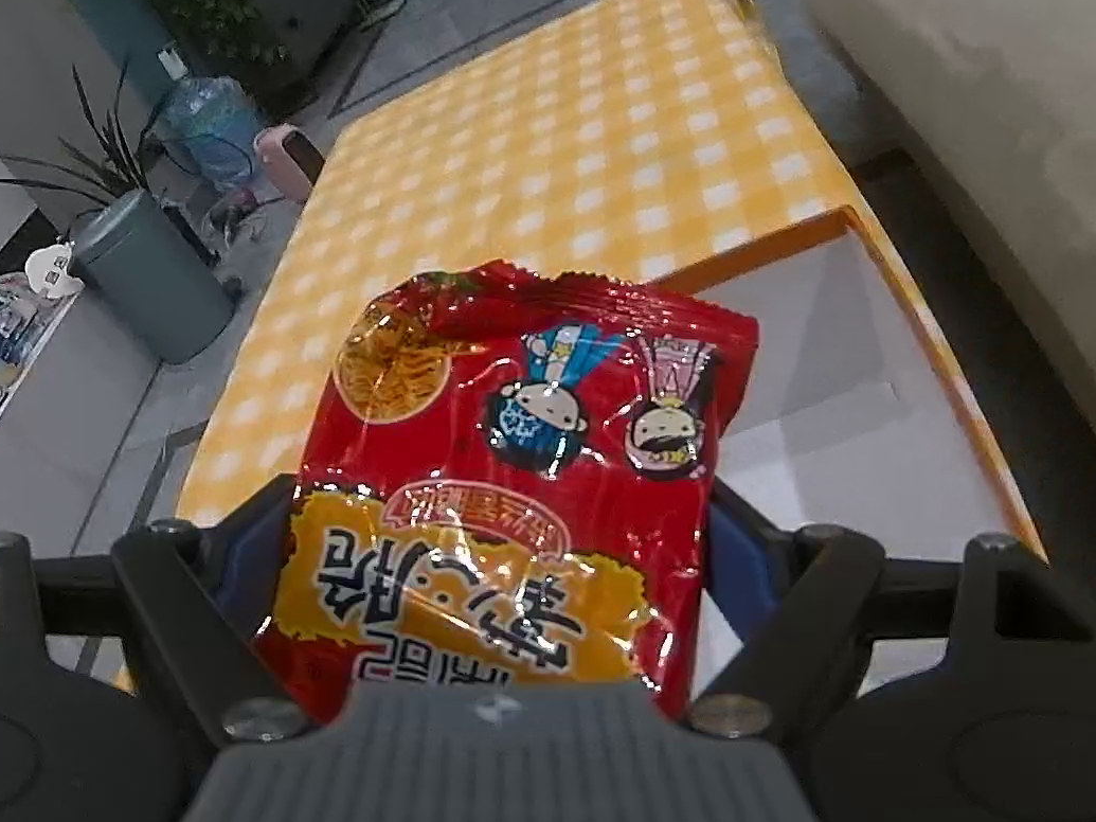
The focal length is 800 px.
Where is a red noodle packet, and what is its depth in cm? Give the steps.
Position in the image: (522, 489)
Edges: (300, 464), (704, 541)
Size in pixels = sqrt((704 - 300)^2 + (541 - 464)^2) = 411 px
Real size ≈ 6.3 cm
Depth = focal length * real size / size in pixels = 800 * 6.3 / 411 = 12.3 cm
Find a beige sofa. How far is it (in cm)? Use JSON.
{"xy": [1094, 95], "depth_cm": 44.8}
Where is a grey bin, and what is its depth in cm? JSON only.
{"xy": [151, 277], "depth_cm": 177.1}
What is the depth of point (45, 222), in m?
2.024
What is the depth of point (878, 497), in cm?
32.3
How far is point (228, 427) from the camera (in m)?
0.667
